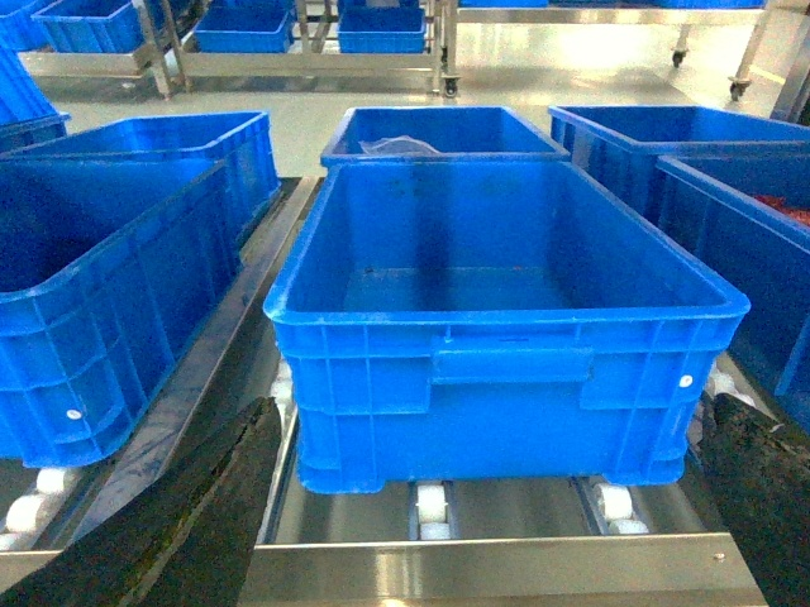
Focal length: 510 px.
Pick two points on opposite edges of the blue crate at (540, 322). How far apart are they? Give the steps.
Physical size ≈ 30.1 cm
Opposite edges: (277, 330), (741, 317)
Apparent size = √((741 - 277)² + (330 - 317)²) = 464 px
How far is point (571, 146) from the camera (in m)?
1.018
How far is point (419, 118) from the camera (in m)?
1.070
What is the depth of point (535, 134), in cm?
83.6
